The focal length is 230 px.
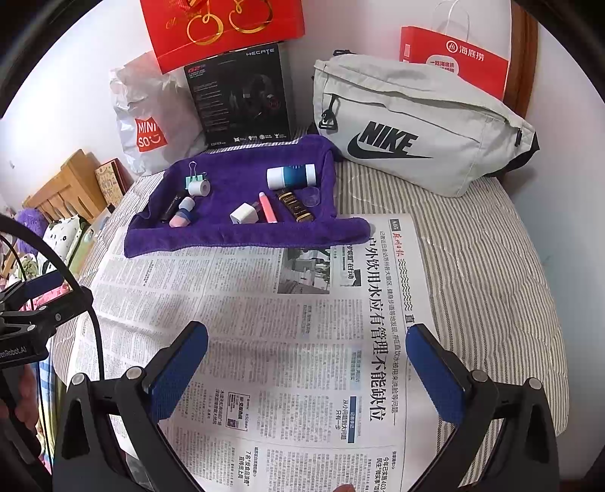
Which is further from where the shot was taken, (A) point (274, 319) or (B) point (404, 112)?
(B) point (404, 112)

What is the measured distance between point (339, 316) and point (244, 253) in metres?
0.151

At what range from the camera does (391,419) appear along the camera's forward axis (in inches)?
6.81

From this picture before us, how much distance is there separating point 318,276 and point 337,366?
0.350ft

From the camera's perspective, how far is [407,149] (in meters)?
0.312

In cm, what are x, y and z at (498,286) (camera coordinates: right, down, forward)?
(26.1, 3.9, 23.8)

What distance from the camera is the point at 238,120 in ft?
1.434

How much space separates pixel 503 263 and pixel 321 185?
30.4 cm

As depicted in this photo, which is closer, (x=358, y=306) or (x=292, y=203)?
(x=358, y=306)

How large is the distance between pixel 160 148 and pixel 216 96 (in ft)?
0.560

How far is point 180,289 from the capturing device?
0.278 meters

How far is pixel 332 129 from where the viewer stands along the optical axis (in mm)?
360

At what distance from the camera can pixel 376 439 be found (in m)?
0.163

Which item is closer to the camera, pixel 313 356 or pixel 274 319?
pixel 313 356

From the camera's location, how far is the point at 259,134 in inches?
18.37

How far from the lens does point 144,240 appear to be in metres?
0.311

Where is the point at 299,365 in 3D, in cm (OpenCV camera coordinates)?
(-0.8, 10.6, 21.2)

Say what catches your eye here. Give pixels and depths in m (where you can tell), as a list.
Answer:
- red paper bag (458, 61)
- grey Nike bag (416, 125): 0.283 m
- clear little cap (312, 196)
- brown tube (296, 206): 0.326 m
- towel (242, 220): 0.302 m
- newspaper (265, 341): 0.230 m
